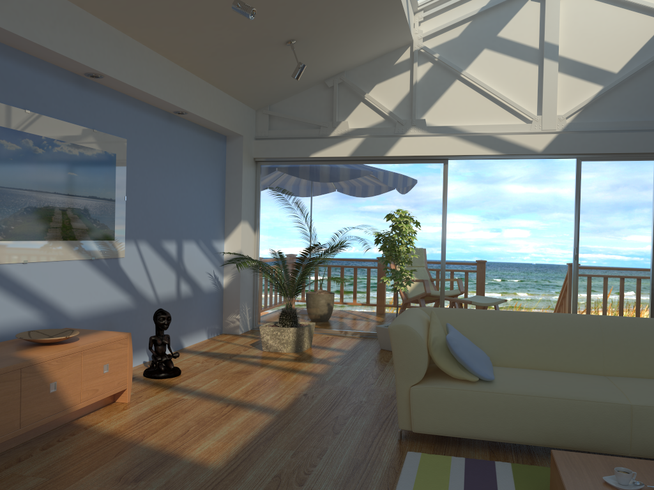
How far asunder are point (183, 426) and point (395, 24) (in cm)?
421

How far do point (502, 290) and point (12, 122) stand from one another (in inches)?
420

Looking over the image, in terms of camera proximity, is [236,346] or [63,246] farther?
[236,346]

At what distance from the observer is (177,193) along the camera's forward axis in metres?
5.29

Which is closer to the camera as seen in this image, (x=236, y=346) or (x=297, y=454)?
(x=297, y=454)

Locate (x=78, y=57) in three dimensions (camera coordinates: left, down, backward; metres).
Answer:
(1.60, -1.21, -3.63)

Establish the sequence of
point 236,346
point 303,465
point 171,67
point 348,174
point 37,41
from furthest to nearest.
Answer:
point 348,174
point 236,346
point 171,67
point 37,41
point 303,465

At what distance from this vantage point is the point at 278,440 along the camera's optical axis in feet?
10.1

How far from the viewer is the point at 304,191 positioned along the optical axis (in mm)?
6512

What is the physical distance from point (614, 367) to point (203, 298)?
12.8ft

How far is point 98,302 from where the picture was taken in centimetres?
420

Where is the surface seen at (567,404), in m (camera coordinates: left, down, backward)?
(-1.21, 0.80, -2.85)

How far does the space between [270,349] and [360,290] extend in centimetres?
141

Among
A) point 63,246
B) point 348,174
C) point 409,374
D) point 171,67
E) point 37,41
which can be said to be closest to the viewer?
point 409,374

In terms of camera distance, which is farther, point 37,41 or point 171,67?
point 171,67

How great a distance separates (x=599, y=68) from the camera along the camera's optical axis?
5.70m

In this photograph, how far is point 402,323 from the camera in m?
3.12

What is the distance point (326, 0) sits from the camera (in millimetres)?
4625

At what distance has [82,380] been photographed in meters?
3.25

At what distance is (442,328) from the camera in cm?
345

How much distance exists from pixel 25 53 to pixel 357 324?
13.7 feet

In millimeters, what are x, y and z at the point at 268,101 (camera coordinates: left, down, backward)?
(663, -1626, -6424)

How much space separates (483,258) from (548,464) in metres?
9.80
